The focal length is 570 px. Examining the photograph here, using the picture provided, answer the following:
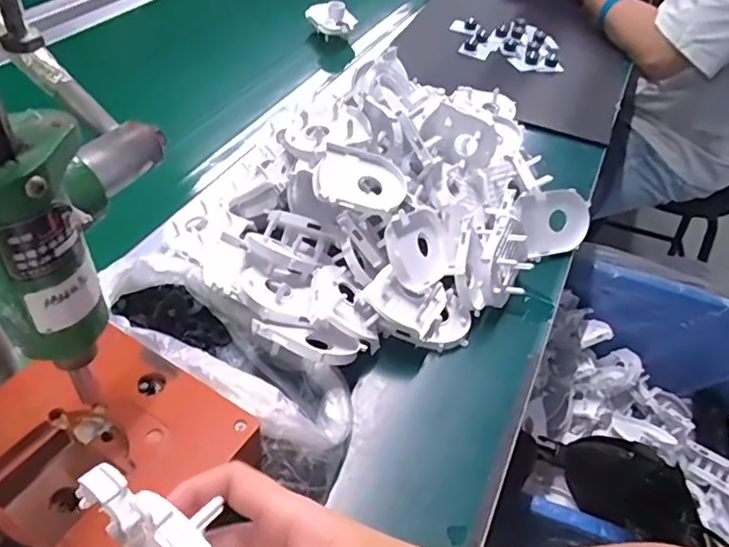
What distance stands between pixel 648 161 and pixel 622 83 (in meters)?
0.237

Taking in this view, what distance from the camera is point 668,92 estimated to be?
3.302ft

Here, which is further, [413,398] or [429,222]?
[429,222]

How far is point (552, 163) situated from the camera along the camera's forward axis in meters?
0.787

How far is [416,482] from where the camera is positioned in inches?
16.40

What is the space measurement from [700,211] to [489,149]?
78.0 centimetres

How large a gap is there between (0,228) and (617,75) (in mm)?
929

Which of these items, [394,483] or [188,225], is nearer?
[394,483]

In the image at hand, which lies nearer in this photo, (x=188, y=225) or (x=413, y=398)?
(x=413, y=398)

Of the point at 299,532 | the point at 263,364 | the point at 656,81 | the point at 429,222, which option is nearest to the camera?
the point at 299,532

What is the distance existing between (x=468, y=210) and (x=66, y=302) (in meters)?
0.409

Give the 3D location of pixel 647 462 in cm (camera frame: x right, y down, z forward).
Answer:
(25.1, 16.7, 50.8)

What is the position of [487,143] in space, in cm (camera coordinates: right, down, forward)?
(12.7, -13.4, 59.1)

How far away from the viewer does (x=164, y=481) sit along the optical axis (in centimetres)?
33.2

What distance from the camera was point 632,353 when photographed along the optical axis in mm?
852

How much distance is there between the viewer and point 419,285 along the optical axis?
19.82 inches

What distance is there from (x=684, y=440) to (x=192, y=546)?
0.824 m

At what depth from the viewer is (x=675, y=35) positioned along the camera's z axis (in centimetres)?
87.1

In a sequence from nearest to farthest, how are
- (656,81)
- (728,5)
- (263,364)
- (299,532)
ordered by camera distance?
(299,532) < (263,364) < (728,5) < (656,81)

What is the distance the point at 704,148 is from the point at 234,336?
954 millimetres

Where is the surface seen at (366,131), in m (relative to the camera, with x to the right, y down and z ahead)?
(0.002, -0.138, 0.558)

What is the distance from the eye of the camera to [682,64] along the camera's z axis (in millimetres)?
903

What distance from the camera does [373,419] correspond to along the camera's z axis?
1.469ft
